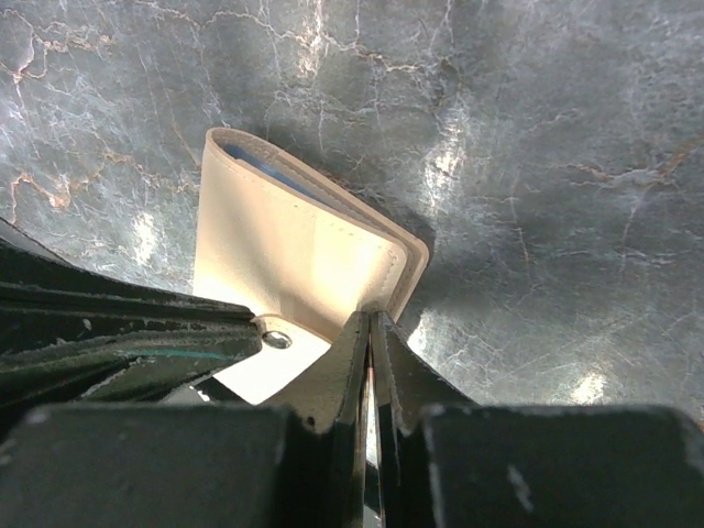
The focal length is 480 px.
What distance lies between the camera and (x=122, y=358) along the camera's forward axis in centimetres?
12.5

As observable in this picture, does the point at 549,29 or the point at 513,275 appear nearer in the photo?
the point at 549,29

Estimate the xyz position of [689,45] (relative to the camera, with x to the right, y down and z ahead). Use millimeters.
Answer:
(62, -40, 84)

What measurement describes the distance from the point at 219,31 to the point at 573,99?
0.348 feet

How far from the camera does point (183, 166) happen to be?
0.19 meters

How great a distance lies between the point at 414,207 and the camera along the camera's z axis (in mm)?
134

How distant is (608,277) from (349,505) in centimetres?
8.4

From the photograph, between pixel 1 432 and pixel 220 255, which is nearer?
pixel 1 432

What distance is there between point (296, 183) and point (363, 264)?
3.3 cm

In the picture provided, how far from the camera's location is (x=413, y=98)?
12.0 cm

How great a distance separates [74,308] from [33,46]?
0.16m

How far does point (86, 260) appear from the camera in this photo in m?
0.28

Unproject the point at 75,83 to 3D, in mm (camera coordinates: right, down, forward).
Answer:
(-116, -76, 205)

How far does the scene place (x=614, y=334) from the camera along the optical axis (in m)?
0.12

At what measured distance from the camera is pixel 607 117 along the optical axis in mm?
97

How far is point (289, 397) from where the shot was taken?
0.08 m

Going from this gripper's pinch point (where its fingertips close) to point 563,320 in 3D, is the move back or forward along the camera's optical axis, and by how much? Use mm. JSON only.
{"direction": "back", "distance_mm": 27}

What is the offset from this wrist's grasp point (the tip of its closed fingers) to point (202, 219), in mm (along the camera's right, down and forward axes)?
(-57, -33, 15)

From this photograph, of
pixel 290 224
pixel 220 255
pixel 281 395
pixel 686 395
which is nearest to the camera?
pixel 281 395

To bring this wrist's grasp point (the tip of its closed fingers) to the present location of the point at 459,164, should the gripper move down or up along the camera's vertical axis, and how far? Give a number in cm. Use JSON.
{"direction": "up", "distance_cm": 4.3}

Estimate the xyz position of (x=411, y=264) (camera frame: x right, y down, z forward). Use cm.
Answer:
(1.8, 0.0, 14.1)

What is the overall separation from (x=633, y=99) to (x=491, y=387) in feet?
0.30

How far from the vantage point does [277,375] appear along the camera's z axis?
0.567ft

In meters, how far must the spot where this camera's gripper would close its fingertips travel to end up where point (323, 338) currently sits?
0.02

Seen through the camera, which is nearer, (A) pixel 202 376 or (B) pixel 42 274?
(B) pixel 42 274

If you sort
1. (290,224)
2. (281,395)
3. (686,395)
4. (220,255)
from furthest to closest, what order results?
(220,255) > (290,224) > (686,395) > (281,395)

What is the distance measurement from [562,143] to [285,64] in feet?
0.26
